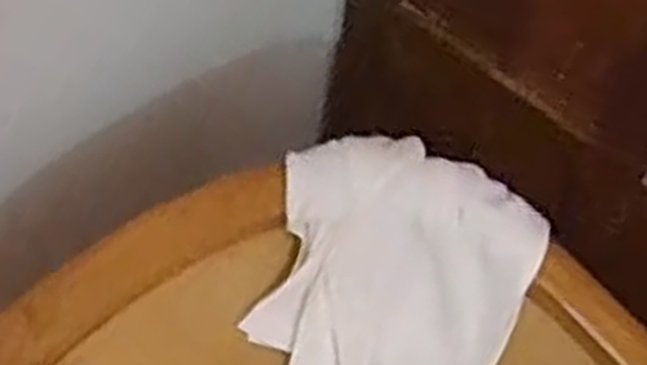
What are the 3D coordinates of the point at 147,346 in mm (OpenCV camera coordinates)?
(-105, 98, 652)

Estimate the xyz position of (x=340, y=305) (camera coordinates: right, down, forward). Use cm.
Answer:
(1.1, 7.8, 70.1)

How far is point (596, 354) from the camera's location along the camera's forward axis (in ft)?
2.426

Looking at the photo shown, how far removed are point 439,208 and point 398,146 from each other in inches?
1.88

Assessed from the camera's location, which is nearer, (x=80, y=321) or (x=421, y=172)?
(x=80, y=321)

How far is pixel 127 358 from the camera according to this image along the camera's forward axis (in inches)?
25.41

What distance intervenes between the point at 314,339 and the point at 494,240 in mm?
131

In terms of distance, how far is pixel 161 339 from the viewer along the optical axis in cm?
65.7

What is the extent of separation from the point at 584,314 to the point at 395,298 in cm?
12.8

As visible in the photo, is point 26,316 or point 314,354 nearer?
point 26,316

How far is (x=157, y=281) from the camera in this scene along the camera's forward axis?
2.125ft

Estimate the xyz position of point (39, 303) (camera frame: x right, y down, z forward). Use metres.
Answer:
(-0.159, 0.068, 0.604)

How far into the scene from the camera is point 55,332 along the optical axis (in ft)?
2.015

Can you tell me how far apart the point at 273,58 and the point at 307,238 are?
30.7 centimetres

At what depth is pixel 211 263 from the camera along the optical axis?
666 millimetres

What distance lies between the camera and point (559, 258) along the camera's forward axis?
74.5 cm

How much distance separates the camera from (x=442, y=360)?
0.747 meters

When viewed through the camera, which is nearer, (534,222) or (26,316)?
(26,316)

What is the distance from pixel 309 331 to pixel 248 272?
0.058 m

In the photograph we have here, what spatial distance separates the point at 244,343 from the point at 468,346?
157 mm

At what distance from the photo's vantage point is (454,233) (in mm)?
699
